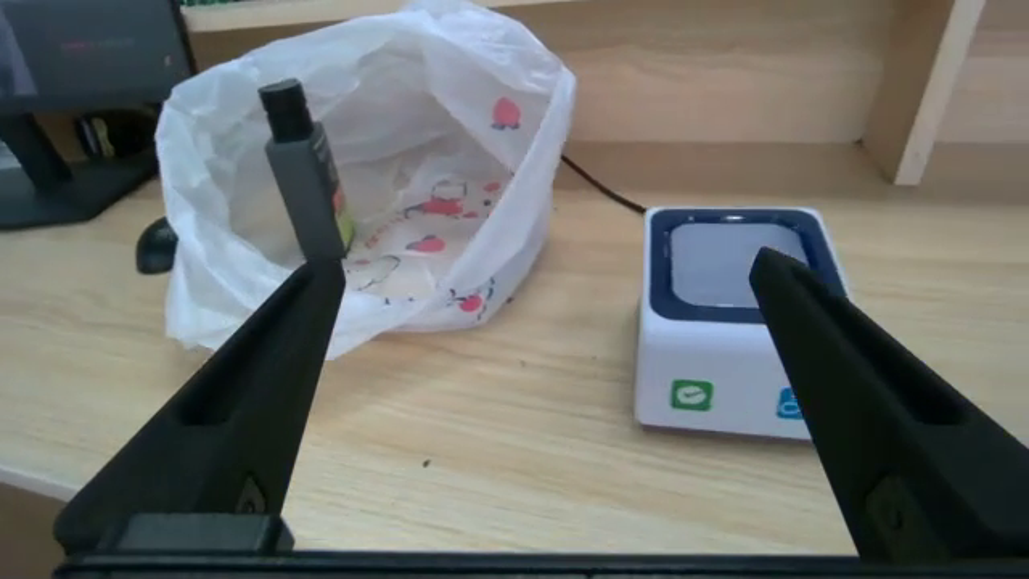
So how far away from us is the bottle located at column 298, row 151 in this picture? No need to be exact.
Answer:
39 centimetres.
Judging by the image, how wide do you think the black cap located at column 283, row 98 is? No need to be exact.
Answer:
3 centimetres.
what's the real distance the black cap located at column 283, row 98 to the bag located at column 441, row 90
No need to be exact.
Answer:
12 centimetres.
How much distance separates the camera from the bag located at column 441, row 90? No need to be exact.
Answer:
44 centimetres.
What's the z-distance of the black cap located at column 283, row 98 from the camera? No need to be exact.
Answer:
38 centimetres.
